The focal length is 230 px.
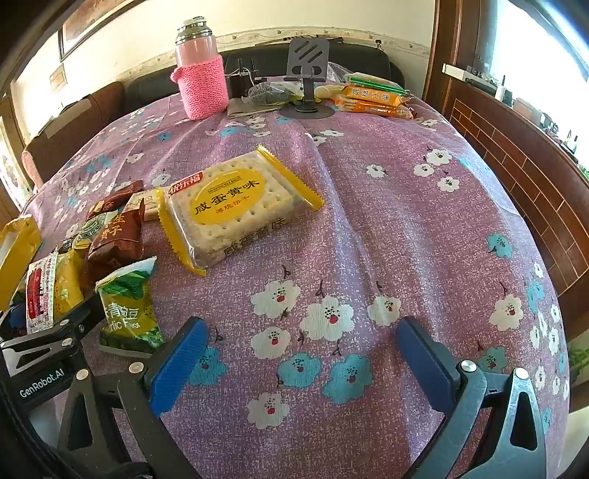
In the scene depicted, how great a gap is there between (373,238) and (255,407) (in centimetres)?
12.0

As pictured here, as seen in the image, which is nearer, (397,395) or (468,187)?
(397,395)

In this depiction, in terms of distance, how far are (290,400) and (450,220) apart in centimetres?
16.1

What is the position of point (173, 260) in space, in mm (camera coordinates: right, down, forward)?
(-86, 5, 137)

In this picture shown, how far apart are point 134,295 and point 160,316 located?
0.077ft

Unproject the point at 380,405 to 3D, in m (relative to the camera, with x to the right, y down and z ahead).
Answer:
(0.038, 0.072, 0.084)

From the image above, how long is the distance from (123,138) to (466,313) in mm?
574

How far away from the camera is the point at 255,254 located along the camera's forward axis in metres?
0.14

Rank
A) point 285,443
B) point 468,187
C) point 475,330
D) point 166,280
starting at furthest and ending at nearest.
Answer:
point 468,187 > point 166,280 > point 475,330 > point 285,443

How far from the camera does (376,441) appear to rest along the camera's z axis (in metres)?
0.07

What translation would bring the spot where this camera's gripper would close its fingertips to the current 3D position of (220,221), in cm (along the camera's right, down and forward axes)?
(-5.0, -5.6, 0.2)

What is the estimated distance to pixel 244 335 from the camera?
109 millimetres

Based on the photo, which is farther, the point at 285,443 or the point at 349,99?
the point at 349,99

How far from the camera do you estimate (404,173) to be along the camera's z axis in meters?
0.18

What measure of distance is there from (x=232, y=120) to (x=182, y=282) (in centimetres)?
26.3

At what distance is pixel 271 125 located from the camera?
0.26 metres

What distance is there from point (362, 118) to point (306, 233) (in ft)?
0.70

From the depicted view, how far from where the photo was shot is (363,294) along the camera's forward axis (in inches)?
4.73

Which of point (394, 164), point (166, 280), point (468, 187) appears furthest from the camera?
point (394, 164)

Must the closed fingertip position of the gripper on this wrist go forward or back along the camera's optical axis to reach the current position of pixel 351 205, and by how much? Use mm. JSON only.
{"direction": "forward", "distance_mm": 32}

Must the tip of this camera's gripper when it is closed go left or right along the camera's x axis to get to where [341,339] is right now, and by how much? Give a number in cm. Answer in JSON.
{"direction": "right", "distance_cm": 1.9}

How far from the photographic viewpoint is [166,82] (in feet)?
3.08

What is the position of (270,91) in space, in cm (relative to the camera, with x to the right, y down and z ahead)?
(-4.6, -24.6, 28.1)

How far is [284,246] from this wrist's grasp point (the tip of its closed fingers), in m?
0.04

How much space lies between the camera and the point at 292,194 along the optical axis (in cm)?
14.6

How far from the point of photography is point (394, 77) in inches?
37.89

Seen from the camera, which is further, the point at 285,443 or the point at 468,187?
the point at 468,187
